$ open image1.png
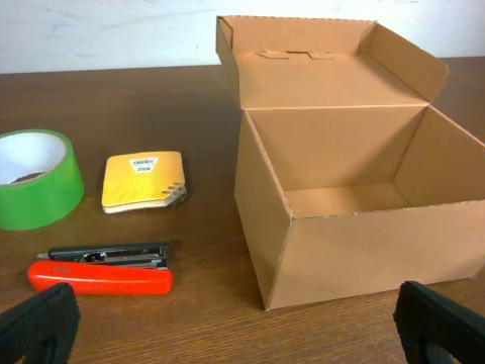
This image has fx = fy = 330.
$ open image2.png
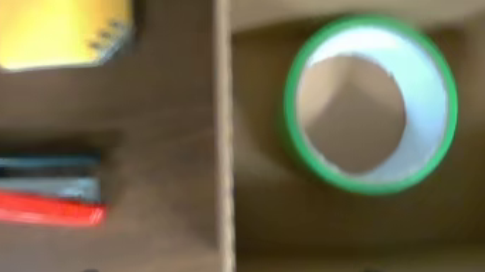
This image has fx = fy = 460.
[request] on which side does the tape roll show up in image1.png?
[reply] left
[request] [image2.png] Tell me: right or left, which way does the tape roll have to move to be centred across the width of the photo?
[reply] left
